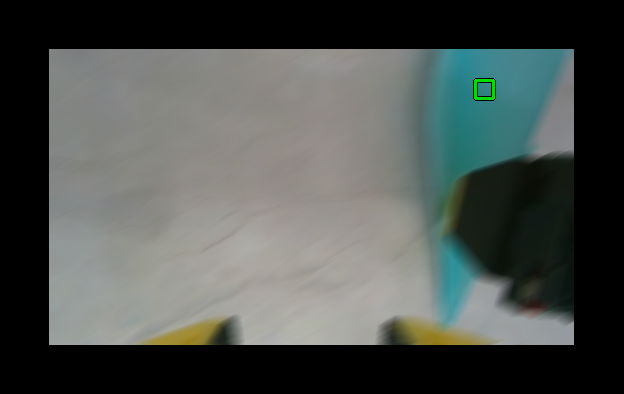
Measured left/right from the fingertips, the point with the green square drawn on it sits 11 cm right.
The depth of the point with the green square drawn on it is 24 cm.
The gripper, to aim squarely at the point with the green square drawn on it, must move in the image up.
